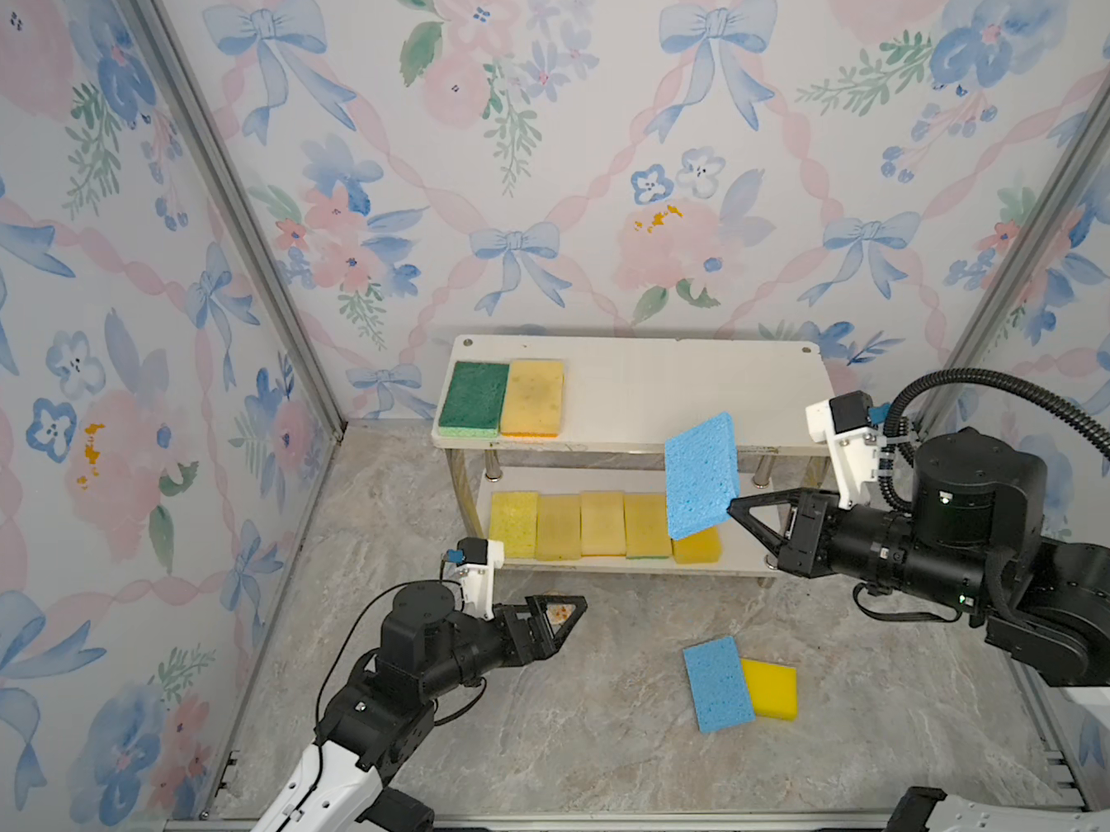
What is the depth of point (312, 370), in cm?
113.1
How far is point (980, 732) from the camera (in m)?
0.86
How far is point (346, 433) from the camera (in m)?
1.23
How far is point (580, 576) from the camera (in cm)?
101.4
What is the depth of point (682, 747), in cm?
84.5
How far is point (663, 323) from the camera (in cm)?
109.7
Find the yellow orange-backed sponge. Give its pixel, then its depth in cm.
(602, 527), 97.5 cm
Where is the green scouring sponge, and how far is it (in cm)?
(474, 395), 74.9 cm
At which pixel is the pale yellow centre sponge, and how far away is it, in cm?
(559, 515), 99.1 cm
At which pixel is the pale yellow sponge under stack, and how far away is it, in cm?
(533, 407), 74.0 cm
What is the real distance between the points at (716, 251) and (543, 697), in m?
0.74
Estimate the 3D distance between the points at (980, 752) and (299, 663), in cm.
97.6
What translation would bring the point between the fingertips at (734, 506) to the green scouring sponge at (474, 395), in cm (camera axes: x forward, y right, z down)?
19.0, -27.2, -12.9
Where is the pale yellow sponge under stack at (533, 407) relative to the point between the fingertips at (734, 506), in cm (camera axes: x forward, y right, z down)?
18.1, -20.0, -11.3
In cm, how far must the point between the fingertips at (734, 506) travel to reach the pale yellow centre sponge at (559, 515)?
47.1
